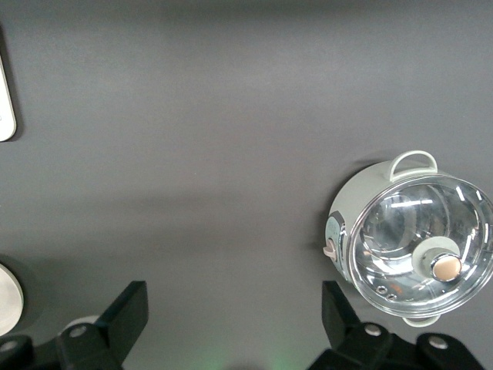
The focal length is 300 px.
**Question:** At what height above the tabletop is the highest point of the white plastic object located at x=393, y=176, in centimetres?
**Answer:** 11.3 cm

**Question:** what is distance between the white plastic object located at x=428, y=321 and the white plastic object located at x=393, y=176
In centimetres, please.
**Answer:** 31.0 cm

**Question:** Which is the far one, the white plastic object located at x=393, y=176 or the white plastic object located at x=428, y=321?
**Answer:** The white plastic object located at x=428, y=321

